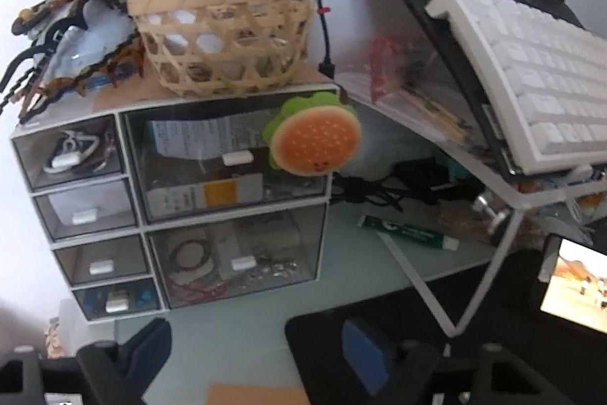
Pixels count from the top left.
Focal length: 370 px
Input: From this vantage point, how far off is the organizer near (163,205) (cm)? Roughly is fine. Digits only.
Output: 26
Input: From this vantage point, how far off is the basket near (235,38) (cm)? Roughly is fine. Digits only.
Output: 17
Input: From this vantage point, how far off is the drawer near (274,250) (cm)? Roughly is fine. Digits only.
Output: 31
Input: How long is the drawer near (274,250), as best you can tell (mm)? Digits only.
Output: 134
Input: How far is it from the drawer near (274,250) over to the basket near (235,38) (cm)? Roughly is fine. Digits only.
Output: 18
